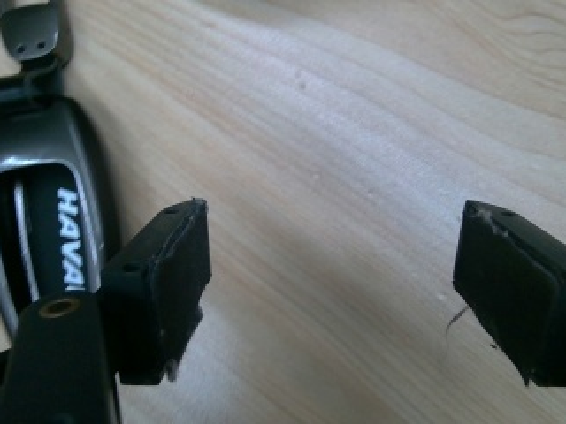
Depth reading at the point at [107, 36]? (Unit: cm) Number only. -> 14.4
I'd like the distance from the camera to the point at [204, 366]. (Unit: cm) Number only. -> 13.2
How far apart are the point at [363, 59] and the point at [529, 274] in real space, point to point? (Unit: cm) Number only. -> 10.1
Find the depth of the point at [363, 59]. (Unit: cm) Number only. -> 14.3
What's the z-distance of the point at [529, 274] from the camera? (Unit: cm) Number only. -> 7.1
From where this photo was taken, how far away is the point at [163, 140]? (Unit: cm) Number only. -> 14.0
